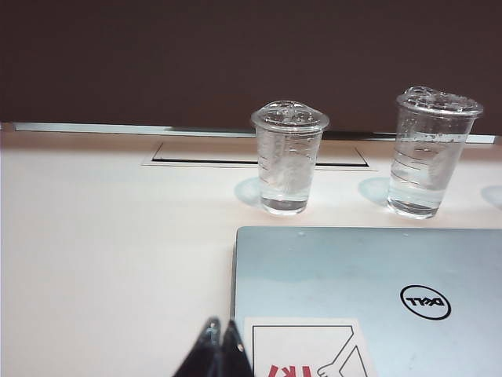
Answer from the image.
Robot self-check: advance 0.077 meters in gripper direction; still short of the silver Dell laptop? Yep.
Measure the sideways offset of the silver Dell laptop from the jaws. 0.152 meters to the right.
